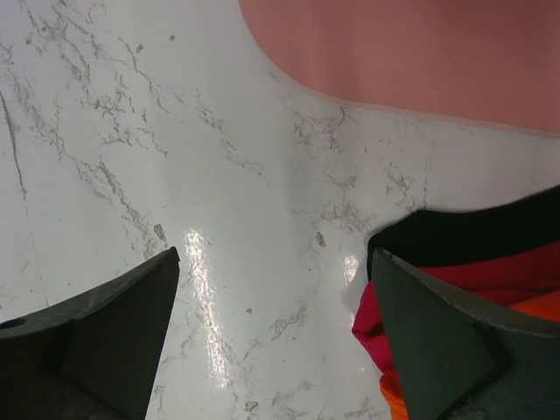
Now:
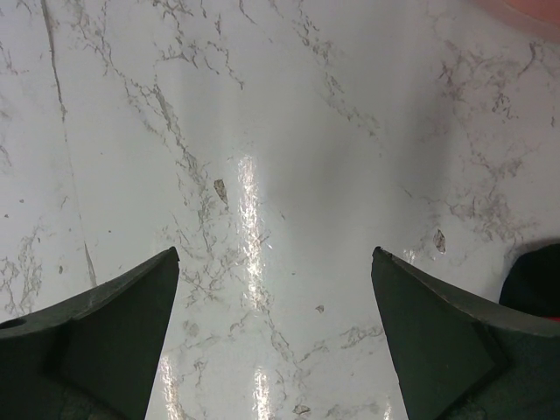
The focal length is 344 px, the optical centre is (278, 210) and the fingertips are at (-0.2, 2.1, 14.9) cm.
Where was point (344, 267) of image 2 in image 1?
[261, 273]
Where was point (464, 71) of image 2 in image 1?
[307, 127]
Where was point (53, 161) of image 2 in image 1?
[15, 234]
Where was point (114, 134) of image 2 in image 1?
[69, 203]
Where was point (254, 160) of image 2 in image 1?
[182, 205]
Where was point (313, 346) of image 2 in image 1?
[250, 345]
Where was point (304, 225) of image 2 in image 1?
[225, 247]
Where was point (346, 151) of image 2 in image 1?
[245, 188]
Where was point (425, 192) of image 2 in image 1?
[303, 207]
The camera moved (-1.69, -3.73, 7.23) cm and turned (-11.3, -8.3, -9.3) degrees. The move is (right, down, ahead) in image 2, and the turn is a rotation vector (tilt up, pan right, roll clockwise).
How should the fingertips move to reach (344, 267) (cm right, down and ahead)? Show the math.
In image 1: (261, 273)
Lens distortion: small
With the camera's turn undone = (261, 273) rotated by (11.3, 8.3, 9.3) degrees = (306, 205)
Shift in y = 205 - 267 = -62 px
Pixels from centre = 205 - 210 = -5 px
Depth = (focal length × move down - pixels from centre × move ahead) / shift = (344 × (-3.73) - (-5) × 7.23) / (-62) = (-1283.12 - (-36.15)) / (-62) = -1246.97 / (-62) = 20.1 cm
Right of the camera = (x - centre x) × depth / focal length = (344 - 278) × 20.1 / 344 = 3.9 cm
Down from the camera = (y - centre y) × depth / focal length = (267 - 210) × 20.1 / 344 = 3.3 cm
From the fingertips = (right, down, depth) - fingertips = (3.9, 3.3, 20.1) - (-0.2, 2.1, 14.9) = (4.1, 1.2, 5.2) cm
Is that point where the fingertips would close? no
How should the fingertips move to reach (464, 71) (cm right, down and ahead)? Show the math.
In image 1: (307, 127)
Lens distortion: small
With the camera's turn undone = (307, 127) rotated by (11.3, 8.3, 9.3) degrees = (382, 58)
Shift in x = 382 - 464 = -82 px
Pixels from centre = 382 - 278 = 104 px
Depth = (focal length × move right - pixels from centre × move ahead) / shift = (344 × (-1.69) - 104 × 7.23) / (-82) = (-581.36 - 751.92) / (-82) = -1333.28 / (-82) = 16.3 cm
Right of the camera ≈ 9.0 cm
Down from the camera ≈ -6.7 cm
From the fingertips = (right, down, depth) - fingertips = (9.0, -6.7, 16.3) - (-0.2, 2.1, 14.9) = (9.2, -8.8, 1.4) cm
Is that point where the fingertips would close? no
